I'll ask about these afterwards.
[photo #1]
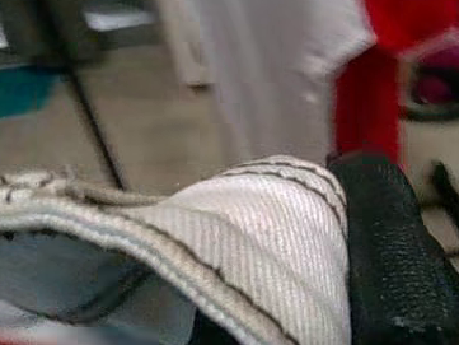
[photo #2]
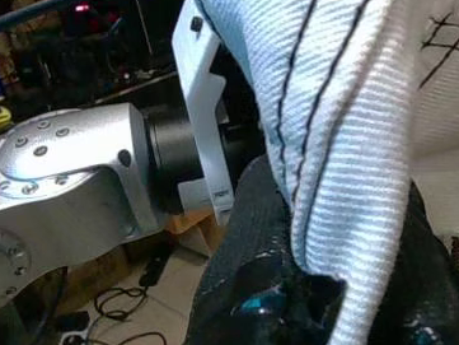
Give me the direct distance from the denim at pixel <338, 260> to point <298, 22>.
2.8 centimetres.
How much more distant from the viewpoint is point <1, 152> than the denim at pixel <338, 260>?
18.0 centimetres.
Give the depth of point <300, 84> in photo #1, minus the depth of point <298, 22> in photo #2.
57.8 centimetres.
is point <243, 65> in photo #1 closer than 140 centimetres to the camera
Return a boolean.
True
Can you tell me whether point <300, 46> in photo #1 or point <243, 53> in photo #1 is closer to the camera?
Point <300, 46> in photo #1.
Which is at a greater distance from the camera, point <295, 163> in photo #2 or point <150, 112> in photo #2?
Point <150, 112> in photo #2.
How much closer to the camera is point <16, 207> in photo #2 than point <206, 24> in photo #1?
52.8 centimetres.
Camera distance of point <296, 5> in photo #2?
5.9 centimetres.
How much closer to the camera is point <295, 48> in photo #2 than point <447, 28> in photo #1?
47.8 centimetres.
